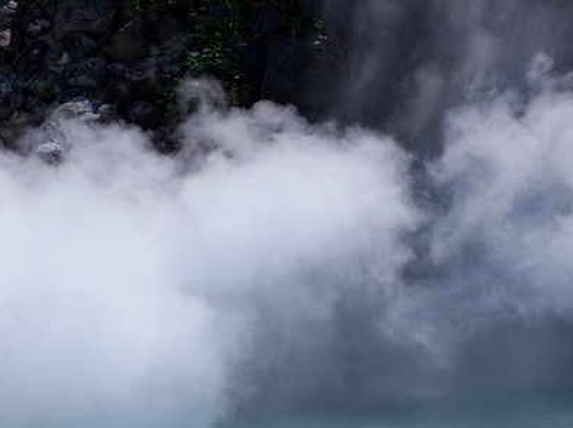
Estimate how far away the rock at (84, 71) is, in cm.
886.7
